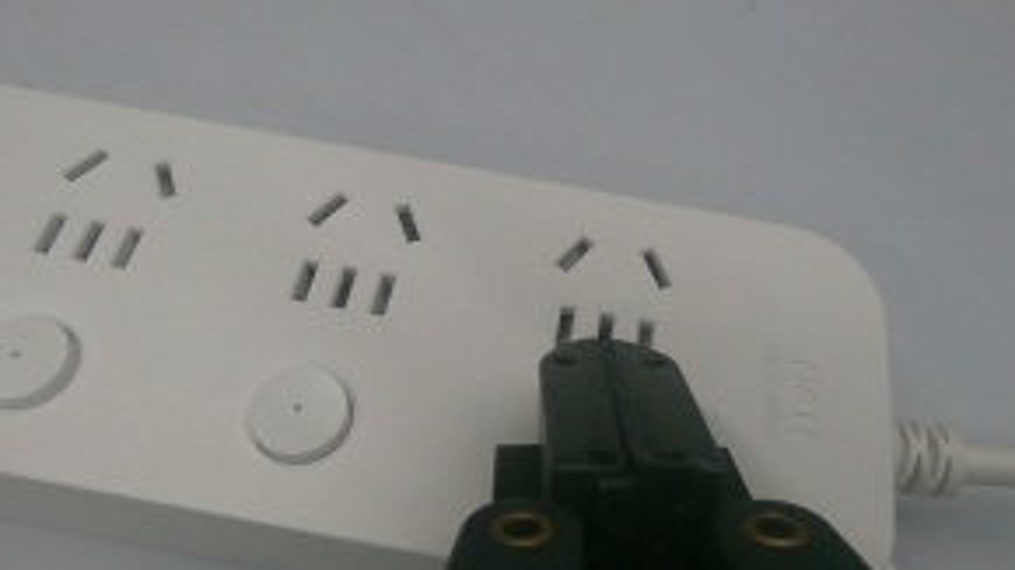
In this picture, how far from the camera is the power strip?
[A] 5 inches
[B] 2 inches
[A] 5 inches
